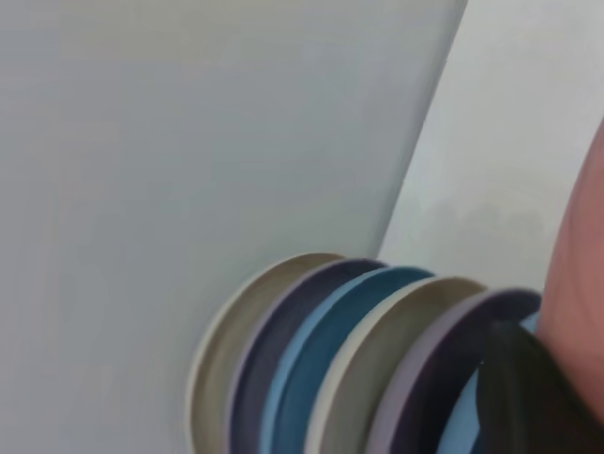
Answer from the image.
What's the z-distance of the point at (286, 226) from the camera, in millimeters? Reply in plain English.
The point at (286, 226) appears at a camera distance of 452 mm.

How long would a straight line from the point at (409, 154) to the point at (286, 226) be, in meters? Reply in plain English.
The point at (286, 226) lies at a distance from the point at (409, 154) of about 0.16 m.

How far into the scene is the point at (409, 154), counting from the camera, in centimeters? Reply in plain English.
Looking through the camera, the point at (409, 154) is about 54 cm away.

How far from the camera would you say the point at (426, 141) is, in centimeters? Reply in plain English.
The point at (426, 141) is at a depth of 54 cm.

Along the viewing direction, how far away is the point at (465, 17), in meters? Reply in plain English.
The depth of the point at (465, 17) is 0.55 m.

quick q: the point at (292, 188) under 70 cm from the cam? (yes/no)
yes

